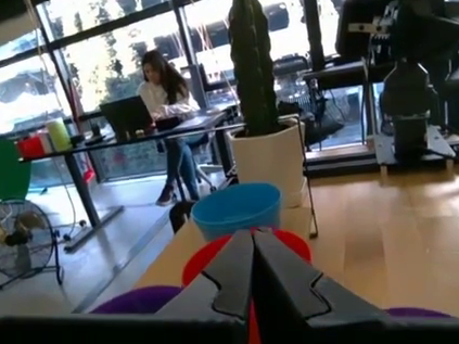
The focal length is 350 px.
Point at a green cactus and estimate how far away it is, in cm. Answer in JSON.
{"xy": [249, 23], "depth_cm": 54.2}
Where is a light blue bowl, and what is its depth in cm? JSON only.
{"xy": [243, 206], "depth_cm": 49.2}
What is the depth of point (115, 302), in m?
0.299
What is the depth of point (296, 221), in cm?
50.1
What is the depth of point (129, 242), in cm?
269.7
